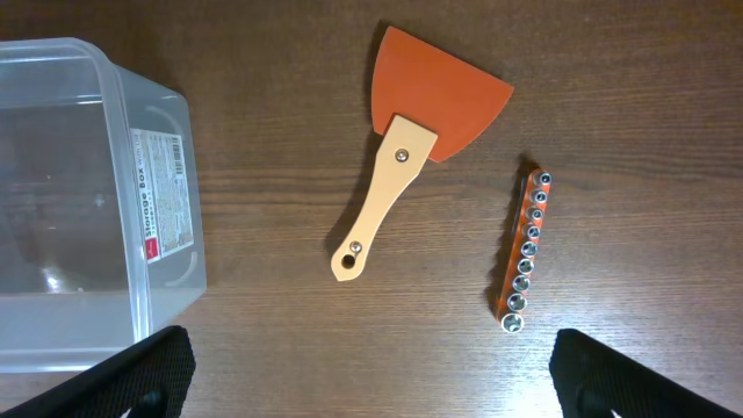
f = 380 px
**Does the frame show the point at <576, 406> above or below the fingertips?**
The point at <576, 406> appears below the fingertips in the frame.

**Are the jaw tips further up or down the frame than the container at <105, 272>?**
The jaw tips are further down in the frame.

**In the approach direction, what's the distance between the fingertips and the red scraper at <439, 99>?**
In the pointing direction, the distance still to close between the jaws and the red scraper at <439, 99> is 20.5 cm.

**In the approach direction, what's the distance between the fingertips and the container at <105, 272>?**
In the pointing direction, the distance still to close between the jaws and the container at <105, 272> is 19.4 cm.

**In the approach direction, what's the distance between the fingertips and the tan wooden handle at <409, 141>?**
In the pointing direction, the distance still to close between the jaws and the tan wooden handle at <409, 141> is 19.5 cm.

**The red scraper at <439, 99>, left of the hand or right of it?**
Horizontally, the red scraper at <439, 99> is offset from the gripper to the right.

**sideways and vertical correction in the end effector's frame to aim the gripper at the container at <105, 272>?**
To center the container at <105, 272> on the tool axis, the gripper moves 22.6 cm left and 11.1 cm down.

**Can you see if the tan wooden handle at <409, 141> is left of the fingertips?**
No

